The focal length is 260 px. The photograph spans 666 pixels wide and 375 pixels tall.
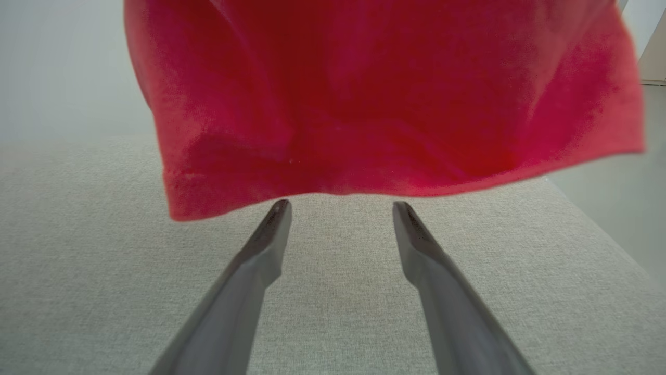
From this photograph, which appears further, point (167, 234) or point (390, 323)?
point (167, 234)

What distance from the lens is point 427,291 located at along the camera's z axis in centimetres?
7.2

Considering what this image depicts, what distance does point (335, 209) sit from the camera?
0.271 metres

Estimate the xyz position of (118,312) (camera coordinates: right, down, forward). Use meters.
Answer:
(-0.158, 0.093, 0.183)

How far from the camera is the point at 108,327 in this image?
0.573 feet

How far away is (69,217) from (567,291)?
1.545ft

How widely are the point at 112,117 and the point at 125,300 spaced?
770 mm

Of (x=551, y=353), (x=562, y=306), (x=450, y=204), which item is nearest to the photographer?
(x=551, y=353)

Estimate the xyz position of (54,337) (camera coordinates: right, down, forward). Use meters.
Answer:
(-0.195, 0.106, 0.167)

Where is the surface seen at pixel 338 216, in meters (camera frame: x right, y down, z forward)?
(0.006, 0.031, 0.262)

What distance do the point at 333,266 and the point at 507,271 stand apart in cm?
14.8

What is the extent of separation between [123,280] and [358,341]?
19.1 centimetres

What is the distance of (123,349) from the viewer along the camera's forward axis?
165mm

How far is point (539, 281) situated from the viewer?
207 millimetres

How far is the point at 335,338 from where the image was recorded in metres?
0.173

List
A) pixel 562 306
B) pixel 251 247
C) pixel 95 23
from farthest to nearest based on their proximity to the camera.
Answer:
1. pixel 95 23
2. pixel 562 306
3. pixel 251 247

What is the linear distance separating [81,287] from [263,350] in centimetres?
16.1

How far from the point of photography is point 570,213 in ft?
0.930

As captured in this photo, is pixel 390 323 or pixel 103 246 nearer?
pixel 390 323

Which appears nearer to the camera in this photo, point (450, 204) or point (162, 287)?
point (162, 287)

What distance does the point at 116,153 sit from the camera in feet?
1.229

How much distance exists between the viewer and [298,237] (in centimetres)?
23.9

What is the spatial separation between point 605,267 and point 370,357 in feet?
0.762
